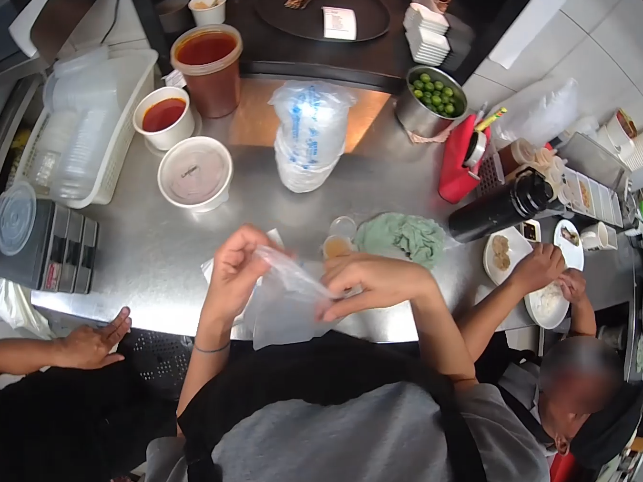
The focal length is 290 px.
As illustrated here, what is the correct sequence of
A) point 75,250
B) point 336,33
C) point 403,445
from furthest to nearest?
point 336,33 > point 75,250 > point 403,445

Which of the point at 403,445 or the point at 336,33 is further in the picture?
the point at 336,33

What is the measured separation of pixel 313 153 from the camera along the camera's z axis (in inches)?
15.24

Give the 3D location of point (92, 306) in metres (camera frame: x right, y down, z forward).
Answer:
(-0.482, 0.140, 0.468)

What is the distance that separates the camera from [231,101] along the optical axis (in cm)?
57.9

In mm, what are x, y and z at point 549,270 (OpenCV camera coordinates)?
(454, 59, 450)

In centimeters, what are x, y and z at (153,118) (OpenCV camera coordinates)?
(-37.6, -27.8, 54.0)

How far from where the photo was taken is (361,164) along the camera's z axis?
0.626 m

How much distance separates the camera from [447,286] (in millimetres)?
594

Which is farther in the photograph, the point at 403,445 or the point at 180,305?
the point at 180,305

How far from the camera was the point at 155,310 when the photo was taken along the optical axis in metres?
0.493

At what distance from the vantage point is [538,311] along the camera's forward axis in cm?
60.7

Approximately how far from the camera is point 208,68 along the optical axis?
0.413 m

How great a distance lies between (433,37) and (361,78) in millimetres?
234

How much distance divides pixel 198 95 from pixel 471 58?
0.643m

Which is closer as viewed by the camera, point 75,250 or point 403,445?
point 403,445

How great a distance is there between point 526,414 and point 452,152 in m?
0.641

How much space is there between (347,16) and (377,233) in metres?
0.601

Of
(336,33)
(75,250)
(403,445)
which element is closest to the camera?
(403,445)

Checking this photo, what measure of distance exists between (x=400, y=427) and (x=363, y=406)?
0.120 feet

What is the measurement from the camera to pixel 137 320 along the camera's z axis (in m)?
0.485

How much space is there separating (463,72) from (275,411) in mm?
779

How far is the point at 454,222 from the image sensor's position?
60.4cm
